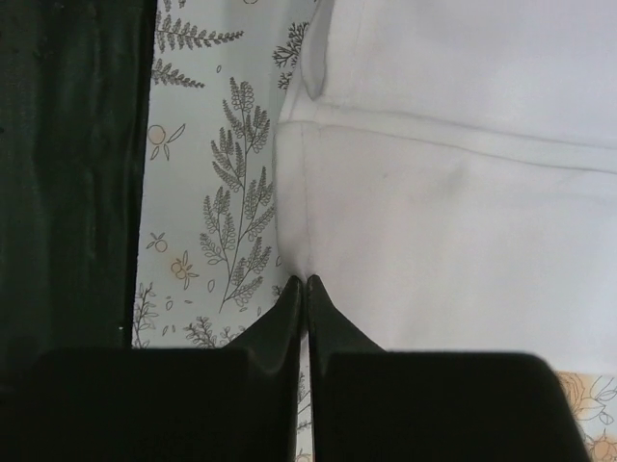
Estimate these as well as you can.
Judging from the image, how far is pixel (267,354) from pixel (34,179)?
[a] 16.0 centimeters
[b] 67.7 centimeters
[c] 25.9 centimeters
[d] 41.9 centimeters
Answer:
a
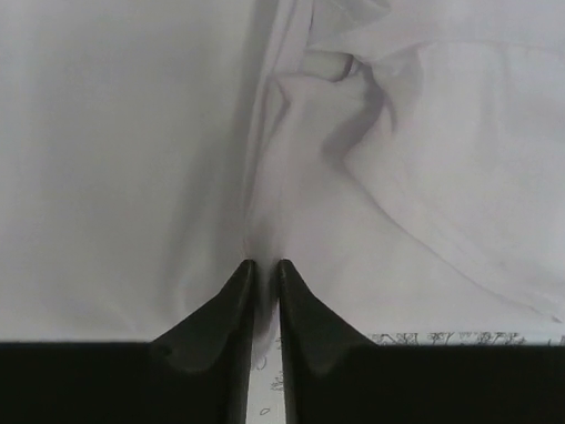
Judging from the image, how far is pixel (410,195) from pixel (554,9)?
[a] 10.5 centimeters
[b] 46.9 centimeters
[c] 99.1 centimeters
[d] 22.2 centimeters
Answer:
a
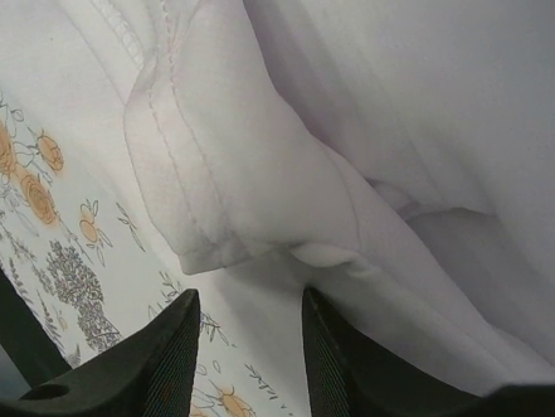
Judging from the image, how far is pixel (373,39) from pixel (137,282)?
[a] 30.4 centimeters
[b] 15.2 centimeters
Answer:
b
